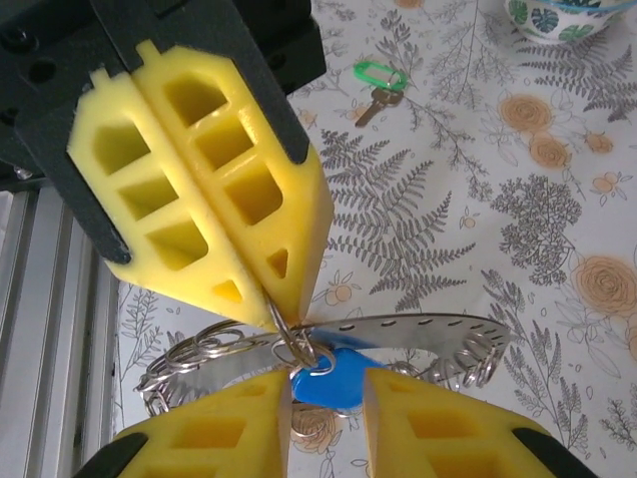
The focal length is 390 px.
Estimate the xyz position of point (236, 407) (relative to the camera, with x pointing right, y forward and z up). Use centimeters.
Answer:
(-1.5, 7.2, -3.1)

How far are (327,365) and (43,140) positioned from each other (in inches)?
3.25

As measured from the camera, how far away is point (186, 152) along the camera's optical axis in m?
0.081

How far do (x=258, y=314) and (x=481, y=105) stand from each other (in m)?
0.299

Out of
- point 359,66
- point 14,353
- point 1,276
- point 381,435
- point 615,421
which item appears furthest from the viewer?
point 359,66

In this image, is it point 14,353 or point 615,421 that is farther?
point 14,353

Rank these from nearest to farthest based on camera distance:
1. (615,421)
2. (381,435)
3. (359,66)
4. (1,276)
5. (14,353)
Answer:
(381,435), (615,421), (14,353), (1,276), (359,66)

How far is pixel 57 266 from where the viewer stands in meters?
0.273

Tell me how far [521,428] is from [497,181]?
0.248 m

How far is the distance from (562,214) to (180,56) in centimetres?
26.9

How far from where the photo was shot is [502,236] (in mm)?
259

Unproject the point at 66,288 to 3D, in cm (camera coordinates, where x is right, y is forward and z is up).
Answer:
(-17.1, 26.5, -3.3)

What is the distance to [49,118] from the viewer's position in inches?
3.21

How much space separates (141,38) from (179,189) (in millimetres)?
32

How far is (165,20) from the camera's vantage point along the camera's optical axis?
80 mm

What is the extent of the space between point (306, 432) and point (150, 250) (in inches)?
6.64

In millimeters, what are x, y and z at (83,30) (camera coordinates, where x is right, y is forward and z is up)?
(-51, 85, 45)

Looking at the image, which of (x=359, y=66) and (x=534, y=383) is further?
(x=359, y=66)

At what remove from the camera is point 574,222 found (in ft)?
0.855

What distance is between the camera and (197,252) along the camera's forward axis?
9.2 cm

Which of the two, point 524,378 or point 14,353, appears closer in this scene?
point 524,378

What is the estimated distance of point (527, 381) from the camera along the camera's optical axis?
0.217m

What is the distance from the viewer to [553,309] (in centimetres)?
23.5
